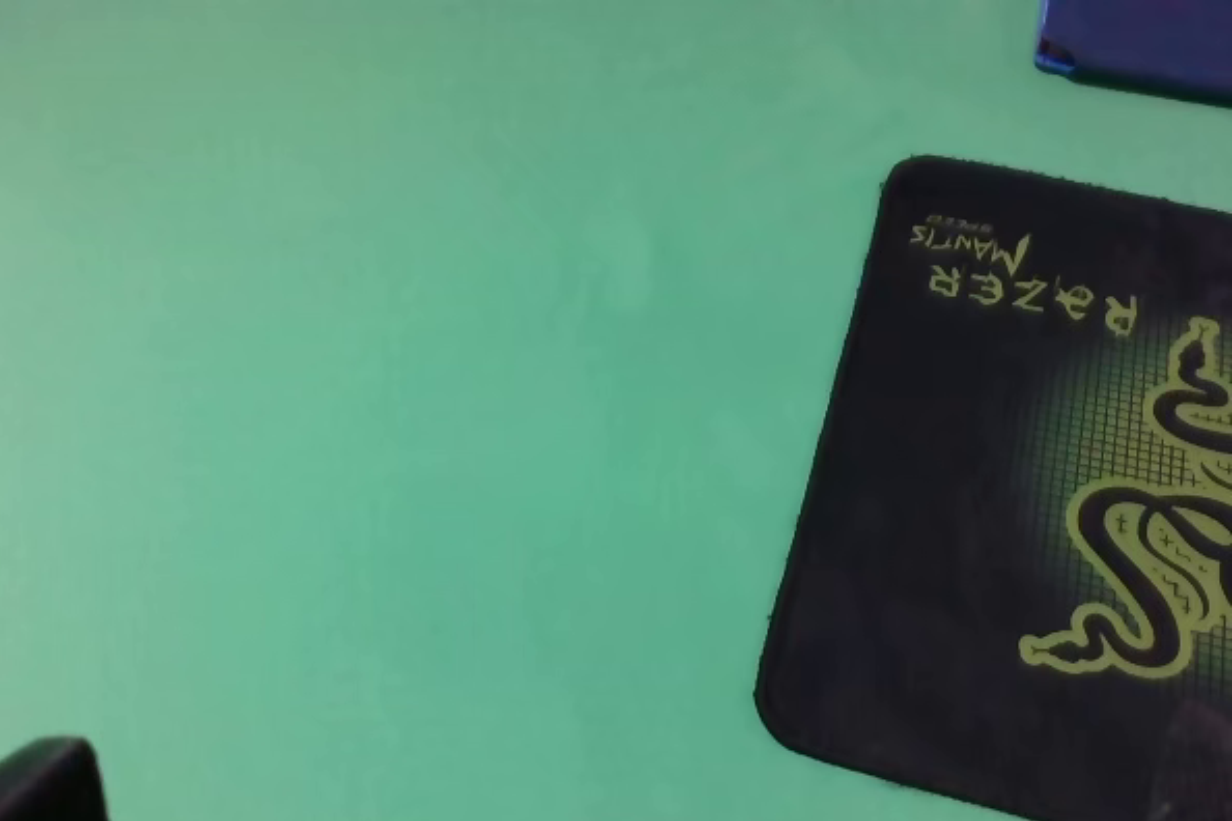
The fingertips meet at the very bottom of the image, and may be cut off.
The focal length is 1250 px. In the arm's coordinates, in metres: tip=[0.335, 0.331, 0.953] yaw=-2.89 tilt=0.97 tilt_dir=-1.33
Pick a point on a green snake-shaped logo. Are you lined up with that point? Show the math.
Green snake-shaped logo: pixel (1156, 540)
Spot straight below the gripper: below the picture
Error right in the picture ~ 0.181 m
Error up in the picture ~ 0.161 m
Picture right, in the arm's axes = (cos(yaw), sin(yaw)) = (cos(-2.89), sin(-2.89)) = (-0.969, -0.249)
Picture up, in the arm's axes = (-sin(yaw), cos(yaw)) = (0.249, -0.969)
Move = error right * picture right + error up * picture up = 0.181 * (-0.969, -0.249) + 0.161 * (0.249, -0.969) = (-0.135, -0.201) m
New position = tip + move = (0.335, 0.331) + (-0.135, -0.201) = (0.200, 0.130) m
Distance to move = sqrt((-0.135)**2 + (-0.201)**2) = 0.242 m
Lined up (within 0.02 m)? 0.242 >= 0.02, so no
